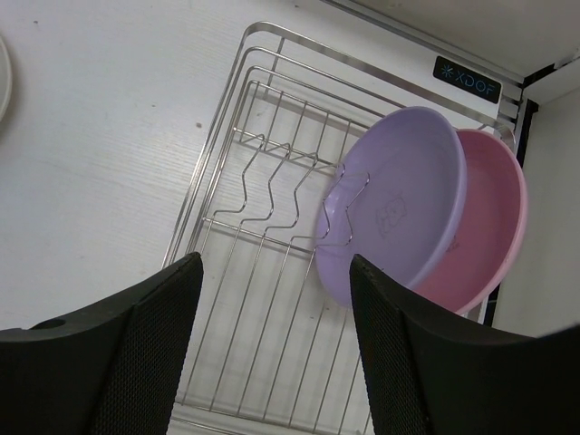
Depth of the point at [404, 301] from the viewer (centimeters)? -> 9.4 centimeters.
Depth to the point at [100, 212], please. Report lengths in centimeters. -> 39.0 centimeters.
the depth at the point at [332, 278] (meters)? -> 0.366 meters.
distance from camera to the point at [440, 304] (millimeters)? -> 303 millimeters.
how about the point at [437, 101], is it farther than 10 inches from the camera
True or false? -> True.
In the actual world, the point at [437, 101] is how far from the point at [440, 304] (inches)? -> 8.3 inches.
